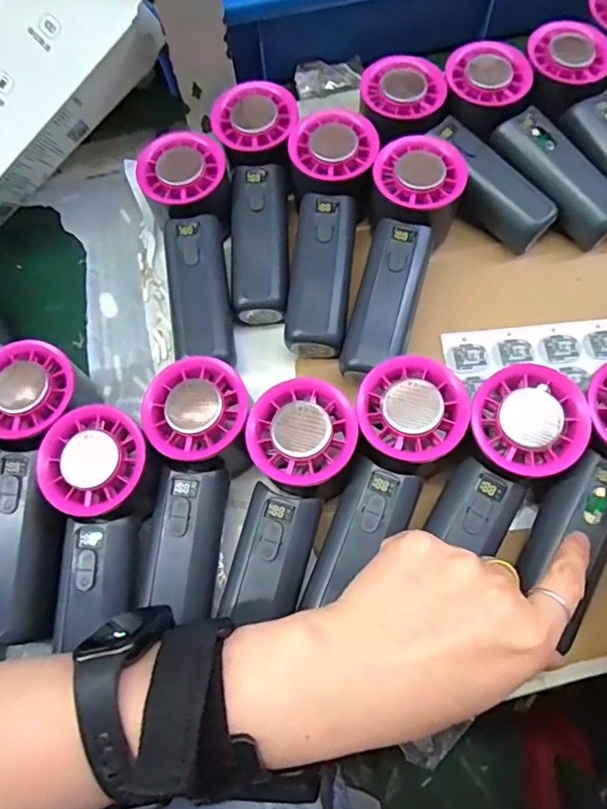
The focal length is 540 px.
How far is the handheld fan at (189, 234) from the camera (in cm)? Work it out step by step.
Endpoints: (180, 131), (186, 356)
True size ~ 14.7 cm
Apparent size = sqrt((186 - 180)**2 + (356 - 131)**2) = 225 px
Depth = focal length * true size / apparent size = 540 * 14.7 / 225 = 35.3 cm
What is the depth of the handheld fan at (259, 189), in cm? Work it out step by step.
Endpoints: (254, 81), (254, 326)
True size ~ 16.3 cm
Apparent size = 326 - 81 = 245 px
Depth = focal length * true size / apparent size = 540 * 16.3 / 245 = 35.9 cm
